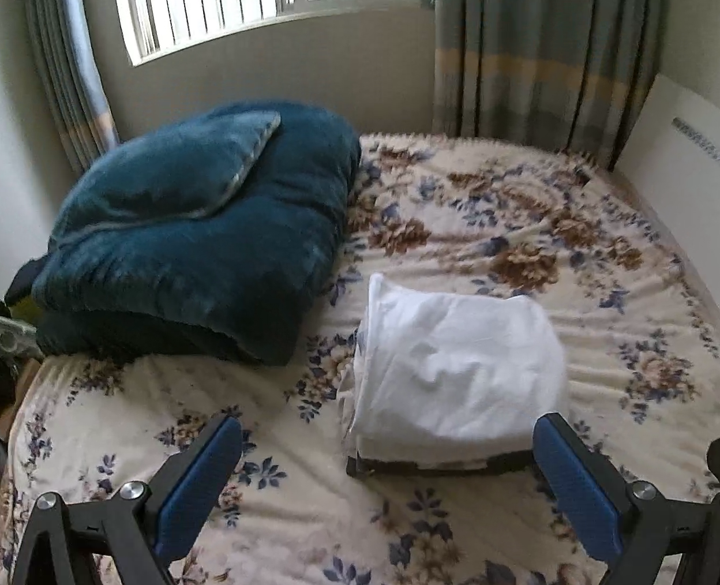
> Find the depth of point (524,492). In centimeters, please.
Somewhere near 48.5 cm.
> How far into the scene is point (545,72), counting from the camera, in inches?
45.9 in.
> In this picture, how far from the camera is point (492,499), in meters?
0.486 m or so.
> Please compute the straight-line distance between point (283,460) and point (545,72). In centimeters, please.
The distance is about 168.3 cm.
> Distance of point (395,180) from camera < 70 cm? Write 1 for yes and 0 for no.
0
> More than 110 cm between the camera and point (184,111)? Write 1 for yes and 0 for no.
1
